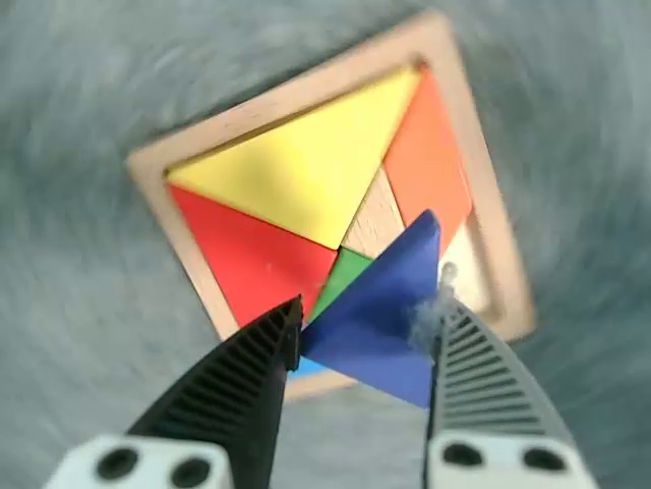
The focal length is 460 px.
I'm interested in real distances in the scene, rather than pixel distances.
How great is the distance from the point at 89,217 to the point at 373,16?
0.438 ft

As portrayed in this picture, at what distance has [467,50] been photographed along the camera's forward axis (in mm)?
163

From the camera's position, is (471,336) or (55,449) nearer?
(471,336)

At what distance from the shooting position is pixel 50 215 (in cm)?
18.6

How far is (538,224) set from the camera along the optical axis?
182mm

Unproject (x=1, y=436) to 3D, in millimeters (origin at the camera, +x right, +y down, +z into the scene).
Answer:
(-158, 92, 223)

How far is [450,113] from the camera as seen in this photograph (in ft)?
0.546

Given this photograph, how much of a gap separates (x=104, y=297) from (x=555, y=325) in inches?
7.56

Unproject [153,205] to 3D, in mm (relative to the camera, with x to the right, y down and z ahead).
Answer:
(-66, -17, 178)

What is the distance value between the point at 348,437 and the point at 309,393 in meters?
0.034

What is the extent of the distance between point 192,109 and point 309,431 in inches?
5.90

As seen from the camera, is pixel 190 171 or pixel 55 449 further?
pixel 55 449

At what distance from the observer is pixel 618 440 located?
212mm

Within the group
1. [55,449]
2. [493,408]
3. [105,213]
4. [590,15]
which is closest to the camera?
[493,408]

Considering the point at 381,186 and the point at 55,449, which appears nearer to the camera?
the point at 381,186

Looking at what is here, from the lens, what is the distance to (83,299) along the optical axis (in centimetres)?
19.7

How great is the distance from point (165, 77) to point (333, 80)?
2.44 inches

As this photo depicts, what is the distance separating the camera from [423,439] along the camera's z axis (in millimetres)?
215

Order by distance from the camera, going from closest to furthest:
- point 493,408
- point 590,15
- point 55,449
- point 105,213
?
point 493,408
point 590,15
point 105,213
point 55,449

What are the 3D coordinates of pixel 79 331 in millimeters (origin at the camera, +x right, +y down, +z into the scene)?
(-107, 36, 202)

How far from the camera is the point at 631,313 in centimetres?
19.2

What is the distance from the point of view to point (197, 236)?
0.180 meters

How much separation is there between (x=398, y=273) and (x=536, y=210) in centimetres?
9.6
